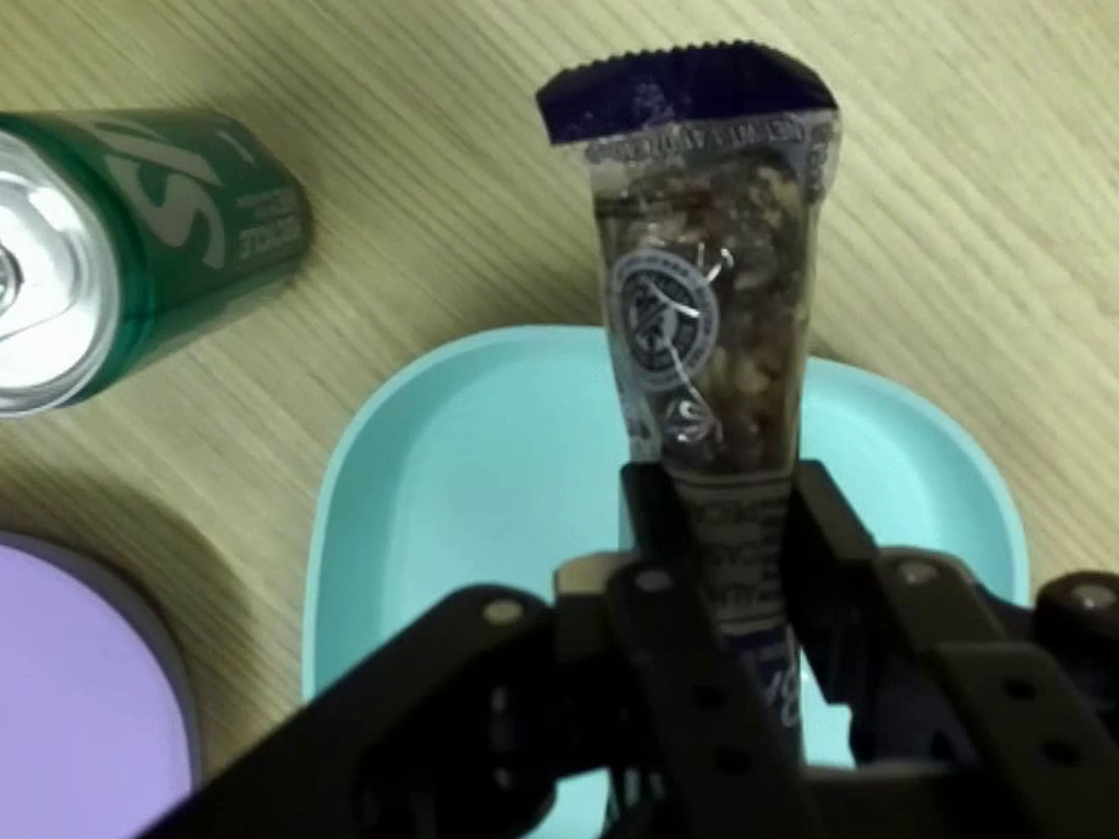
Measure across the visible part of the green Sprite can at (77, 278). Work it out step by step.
Real size ≈ 5.6 cm
Endpoints: (75, 113), (80, 399)
Apparent size = sqrt((80 - 75)^2 + (399 - 113)^2) = 286 px
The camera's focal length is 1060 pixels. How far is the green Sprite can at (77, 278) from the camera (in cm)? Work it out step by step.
Depth = focal length * real size / apparent size = 1060 * 5.6 / 286 = 20.8 cm
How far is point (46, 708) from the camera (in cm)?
33.9
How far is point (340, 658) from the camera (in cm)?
30.4
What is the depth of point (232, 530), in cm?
31.8
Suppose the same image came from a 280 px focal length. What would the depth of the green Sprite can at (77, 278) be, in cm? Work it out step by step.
Depth = focal length * real size / apparent size = 280 * 5.6 / 286 = 5.5 cm
